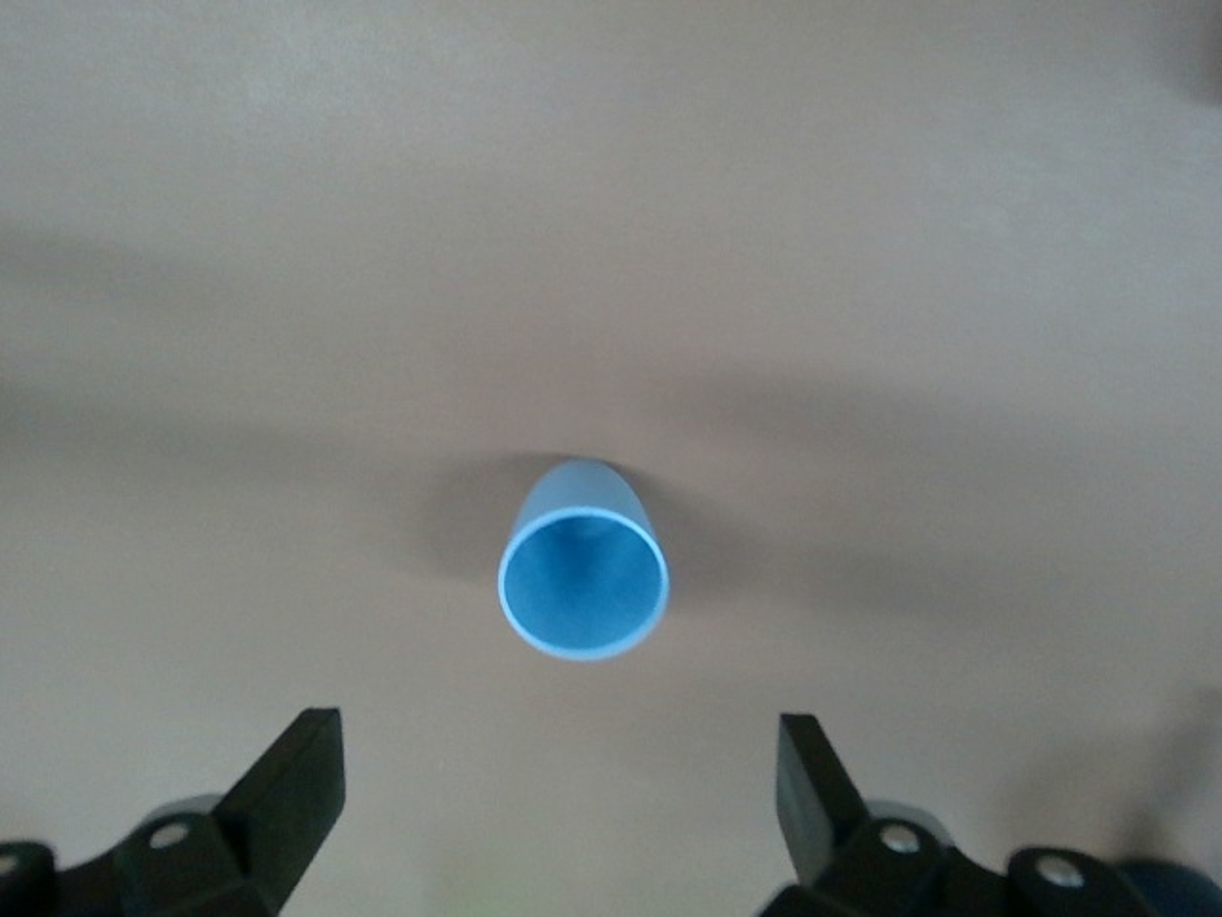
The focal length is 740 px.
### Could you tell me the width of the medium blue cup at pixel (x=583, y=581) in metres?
Looks like 0.079 m.

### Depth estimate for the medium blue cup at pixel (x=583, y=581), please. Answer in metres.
Somewhere near 0.403 m.

